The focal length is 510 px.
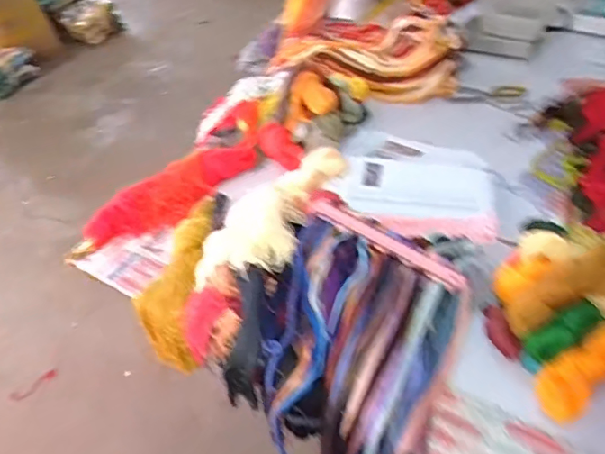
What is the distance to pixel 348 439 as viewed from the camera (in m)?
0.758

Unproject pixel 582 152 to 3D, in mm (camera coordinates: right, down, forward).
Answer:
(575, -152, 1027)

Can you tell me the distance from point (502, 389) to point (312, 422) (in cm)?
29.3

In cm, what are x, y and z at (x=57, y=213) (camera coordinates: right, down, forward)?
(-100.5, -5.4, 209.1)

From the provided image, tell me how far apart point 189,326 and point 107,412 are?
2.513ft

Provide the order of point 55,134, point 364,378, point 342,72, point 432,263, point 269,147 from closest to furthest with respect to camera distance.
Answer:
point 364,378 → point 432,263 → point 269,147 → point 342,72 → point 55,134

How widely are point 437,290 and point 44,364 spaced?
131.3cm

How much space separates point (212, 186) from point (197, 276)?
0.268 m

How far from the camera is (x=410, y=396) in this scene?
2.510 ft

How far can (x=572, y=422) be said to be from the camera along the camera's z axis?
703 millimetres

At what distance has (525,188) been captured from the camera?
1.022 meters

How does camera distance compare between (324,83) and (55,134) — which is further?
(55,134)

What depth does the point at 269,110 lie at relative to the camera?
1.179m

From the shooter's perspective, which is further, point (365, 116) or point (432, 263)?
point (365, 116)

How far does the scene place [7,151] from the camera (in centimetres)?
241.9

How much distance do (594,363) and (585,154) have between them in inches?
19.55

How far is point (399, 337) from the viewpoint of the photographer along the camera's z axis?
790mm

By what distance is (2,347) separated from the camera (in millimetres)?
1629

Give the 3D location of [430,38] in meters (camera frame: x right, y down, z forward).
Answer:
(0.294, -0.432, 1.152)

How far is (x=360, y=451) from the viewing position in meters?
0.759

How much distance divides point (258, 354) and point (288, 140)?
512mm

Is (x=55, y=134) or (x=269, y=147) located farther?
(x=55, y=134)

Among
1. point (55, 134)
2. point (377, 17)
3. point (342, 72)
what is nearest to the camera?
point (342, 72)
